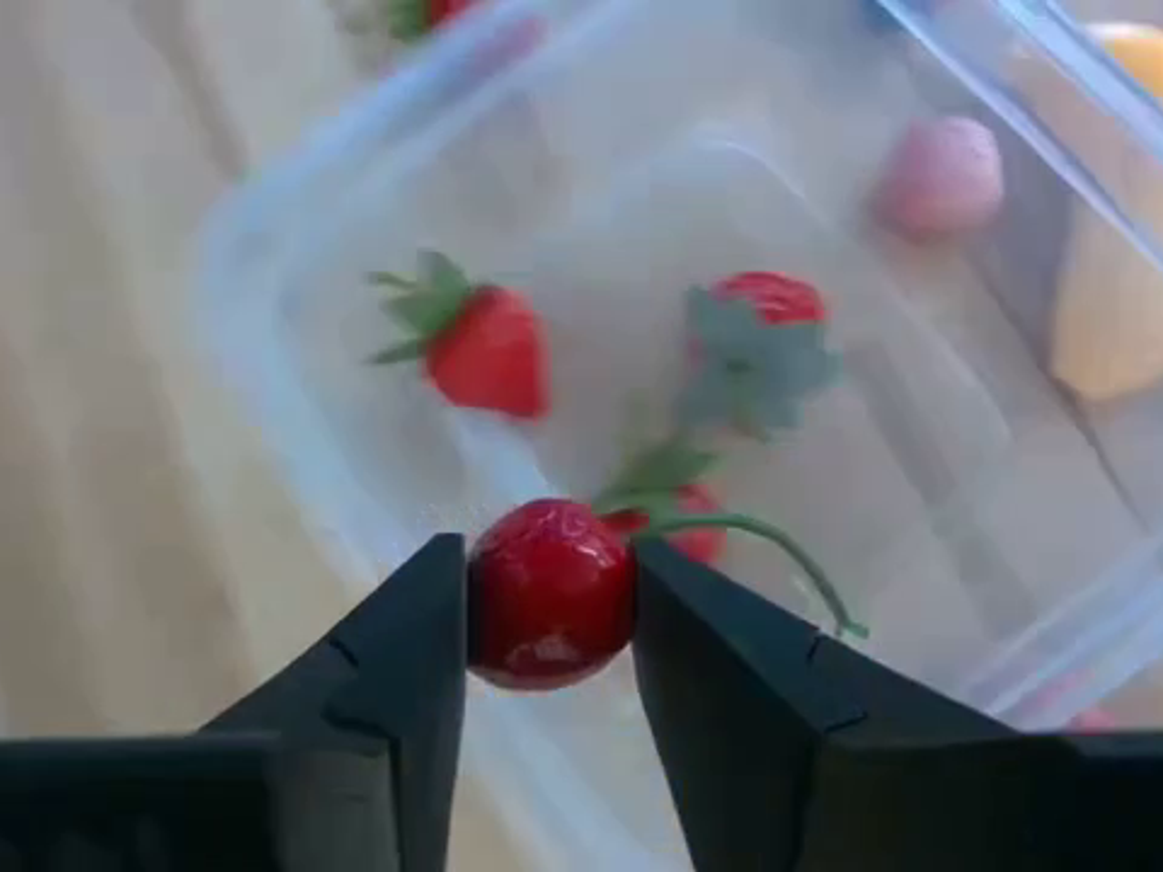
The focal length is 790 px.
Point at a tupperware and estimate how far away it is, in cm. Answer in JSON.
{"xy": [626, 146], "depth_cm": 22.8}
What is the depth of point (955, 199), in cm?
21.1
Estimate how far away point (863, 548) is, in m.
0.199
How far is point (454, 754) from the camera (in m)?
0.089
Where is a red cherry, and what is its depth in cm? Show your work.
Pixel: (551, 565)
Endpoints: (551, 500), (551, 689)
Apparent size = 689 - 500 = 189 px
True size ≈ 2.4 cm
Depth = focal length * true size / apparent size = 790 * 2.4 / 189 = 10.0 cm
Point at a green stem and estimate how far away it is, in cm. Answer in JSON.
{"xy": [684, 521], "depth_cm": 20.4}
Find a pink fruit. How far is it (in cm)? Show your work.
Pixel: (943, 178)
Endpoints: (927, 122), (948, 234)
Apparent size = sqrt((948 - 927)^2 + (234 - 122)^2) = 114 px
True size ≈ 3.1 cm
Depth = focal length * true size / apparent size = 790 * 3.1 / 114 = 21.5 cm
